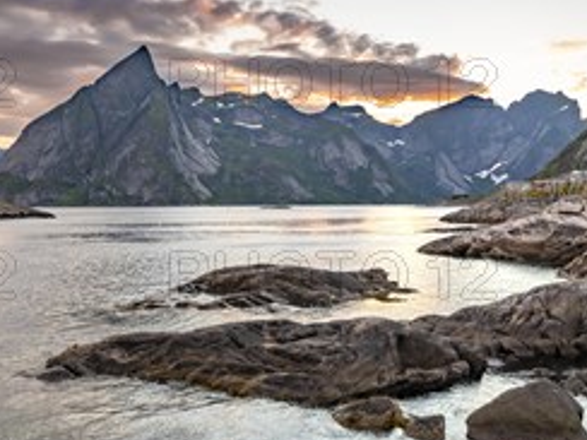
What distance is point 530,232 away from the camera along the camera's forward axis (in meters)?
71.1

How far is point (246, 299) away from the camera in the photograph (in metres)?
48.8

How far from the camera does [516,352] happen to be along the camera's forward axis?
3058 cm

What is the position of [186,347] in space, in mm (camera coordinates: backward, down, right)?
(-31183, 5336, -4282)

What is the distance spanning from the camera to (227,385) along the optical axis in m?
28.1

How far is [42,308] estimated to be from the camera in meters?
50.7

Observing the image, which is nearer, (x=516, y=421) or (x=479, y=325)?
(x=516, y=421)

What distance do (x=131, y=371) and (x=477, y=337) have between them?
49.2 feet

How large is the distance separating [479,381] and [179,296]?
2940 centimetres

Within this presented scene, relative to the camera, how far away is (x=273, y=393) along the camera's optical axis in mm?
26713

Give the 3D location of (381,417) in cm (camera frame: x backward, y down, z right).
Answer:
(-2268, 628, 292)

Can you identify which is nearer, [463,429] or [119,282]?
[463,429]

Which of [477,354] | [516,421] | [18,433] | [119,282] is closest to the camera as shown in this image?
[516,421]

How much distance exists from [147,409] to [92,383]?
476 cm

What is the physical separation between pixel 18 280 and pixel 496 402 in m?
56.9

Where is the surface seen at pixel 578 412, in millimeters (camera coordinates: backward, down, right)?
(-20069, 5710, 8457)

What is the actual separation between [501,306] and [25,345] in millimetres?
23980

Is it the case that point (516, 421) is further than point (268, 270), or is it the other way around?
point (268, 270)

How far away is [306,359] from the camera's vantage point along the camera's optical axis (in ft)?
93.8

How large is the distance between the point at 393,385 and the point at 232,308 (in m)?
22.0

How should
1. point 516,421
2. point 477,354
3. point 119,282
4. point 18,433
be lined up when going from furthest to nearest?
point 119,282 → point 477,354 → point 18,433 → point 516,421

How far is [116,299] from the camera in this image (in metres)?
54.5

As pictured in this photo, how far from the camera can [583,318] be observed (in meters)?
31.7
